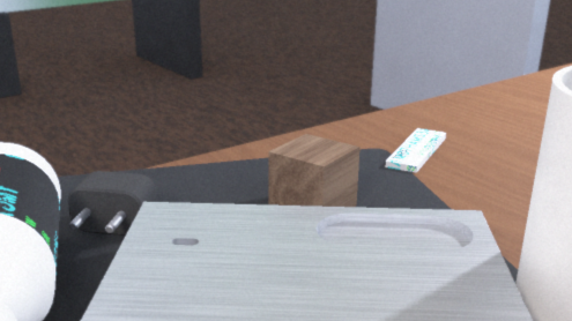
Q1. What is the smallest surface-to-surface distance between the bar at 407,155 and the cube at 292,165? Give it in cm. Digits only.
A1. 6.1

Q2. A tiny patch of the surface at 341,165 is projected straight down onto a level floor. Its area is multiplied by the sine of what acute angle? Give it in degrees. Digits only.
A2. 1

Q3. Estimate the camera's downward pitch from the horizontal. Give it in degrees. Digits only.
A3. 22

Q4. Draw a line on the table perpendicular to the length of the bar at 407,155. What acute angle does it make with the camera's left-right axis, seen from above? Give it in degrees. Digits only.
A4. 26

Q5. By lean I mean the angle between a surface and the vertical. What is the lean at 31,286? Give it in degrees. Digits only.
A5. 13

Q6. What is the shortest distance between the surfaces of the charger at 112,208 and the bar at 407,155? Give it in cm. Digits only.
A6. 15.3

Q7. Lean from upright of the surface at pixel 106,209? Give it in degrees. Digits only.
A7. 0

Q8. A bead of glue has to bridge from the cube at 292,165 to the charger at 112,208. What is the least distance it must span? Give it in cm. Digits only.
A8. 6.1

